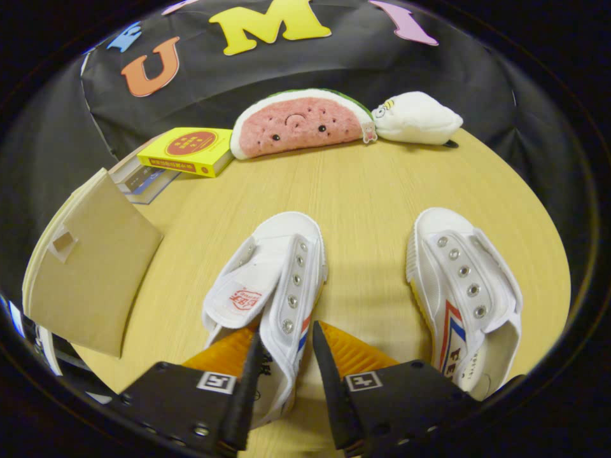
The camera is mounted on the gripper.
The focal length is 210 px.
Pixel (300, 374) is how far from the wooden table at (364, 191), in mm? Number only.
267

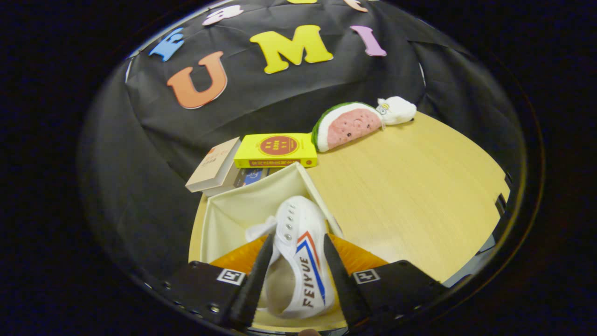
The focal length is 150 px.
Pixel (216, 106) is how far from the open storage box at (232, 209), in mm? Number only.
589

